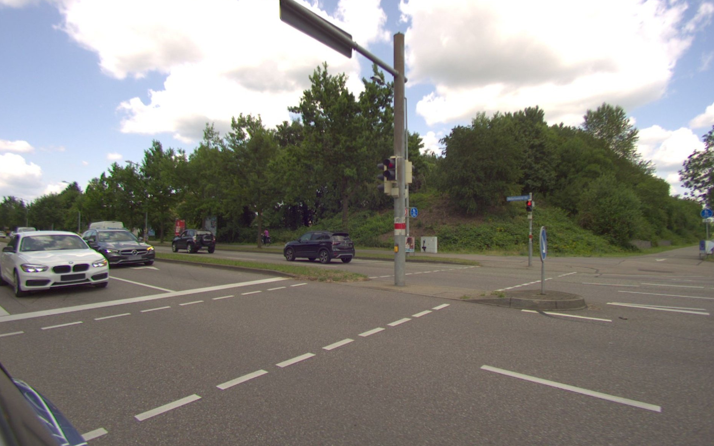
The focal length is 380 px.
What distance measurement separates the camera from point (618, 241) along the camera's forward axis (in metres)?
33.3

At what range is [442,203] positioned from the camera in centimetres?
3634

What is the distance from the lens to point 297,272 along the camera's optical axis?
10.9 m

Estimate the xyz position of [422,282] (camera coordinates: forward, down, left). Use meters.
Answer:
(10.87, 1.64, -1.87)

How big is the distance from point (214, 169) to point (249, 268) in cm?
2264

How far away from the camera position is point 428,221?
34030mm

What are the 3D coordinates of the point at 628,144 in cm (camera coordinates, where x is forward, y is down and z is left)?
(4300, -854, -3033)

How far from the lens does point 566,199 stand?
4104cm

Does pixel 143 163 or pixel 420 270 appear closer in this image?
pixel 420 270

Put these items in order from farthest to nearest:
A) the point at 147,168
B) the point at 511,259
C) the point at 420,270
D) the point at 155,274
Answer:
1. the point at 147,168
2. the point at 511,259
3. the point at 420,270
4. the point at 155,274

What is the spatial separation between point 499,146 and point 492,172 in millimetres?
3026

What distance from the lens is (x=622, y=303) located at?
749 centimetres

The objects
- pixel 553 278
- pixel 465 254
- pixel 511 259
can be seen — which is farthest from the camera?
pixel 465 254

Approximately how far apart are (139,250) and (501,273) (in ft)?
45.6

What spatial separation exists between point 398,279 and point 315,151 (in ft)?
46.2

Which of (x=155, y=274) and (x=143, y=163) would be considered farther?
(x=143, y=163)

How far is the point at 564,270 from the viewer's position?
17.1 m

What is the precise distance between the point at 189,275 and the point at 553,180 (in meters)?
39.7

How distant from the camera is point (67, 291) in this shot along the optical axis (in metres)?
8.66

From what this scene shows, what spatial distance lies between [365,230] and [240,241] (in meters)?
17.6

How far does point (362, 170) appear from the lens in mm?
23499

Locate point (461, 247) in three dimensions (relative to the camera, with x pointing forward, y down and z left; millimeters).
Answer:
(28689, 1819, -7853)

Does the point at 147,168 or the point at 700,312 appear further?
the point at 147,168
